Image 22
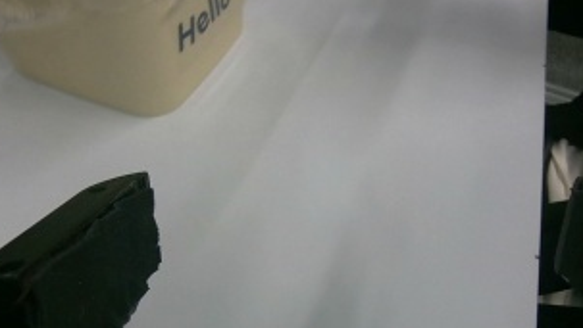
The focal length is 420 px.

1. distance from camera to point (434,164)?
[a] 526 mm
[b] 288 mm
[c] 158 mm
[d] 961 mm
b
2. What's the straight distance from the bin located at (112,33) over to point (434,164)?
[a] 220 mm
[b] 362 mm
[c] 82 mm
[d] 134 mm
a
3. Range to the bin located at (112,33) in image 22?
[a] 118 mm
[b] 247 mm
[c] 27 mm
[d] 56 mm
b
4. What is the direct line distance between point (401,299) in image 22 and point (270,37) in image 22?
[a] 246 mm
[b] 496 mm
a
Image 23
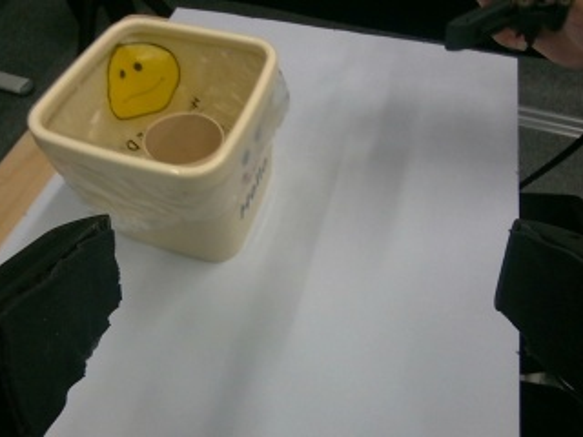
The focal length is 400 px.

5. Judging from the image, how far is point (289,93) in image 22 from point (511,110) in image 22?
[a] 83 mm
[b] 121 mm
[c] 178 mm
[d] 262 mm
c
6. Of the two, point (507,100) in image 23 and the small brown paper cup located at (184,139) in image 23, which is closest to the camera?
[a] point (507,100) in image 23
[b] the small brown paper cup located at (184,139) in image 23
b
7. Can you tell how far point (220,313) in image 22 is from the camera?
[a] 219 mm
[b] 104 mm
a
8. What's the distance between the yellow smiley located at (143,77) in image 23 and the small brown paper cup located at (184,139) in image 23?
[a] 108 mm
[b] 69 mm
b
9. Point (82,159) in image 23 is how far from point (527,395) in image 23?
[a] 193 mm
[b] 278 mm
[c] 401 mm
c
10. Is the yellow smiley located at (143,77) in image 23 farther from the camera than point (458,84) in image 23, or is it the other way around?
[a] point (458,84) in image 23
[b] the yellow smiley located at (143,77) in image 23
a
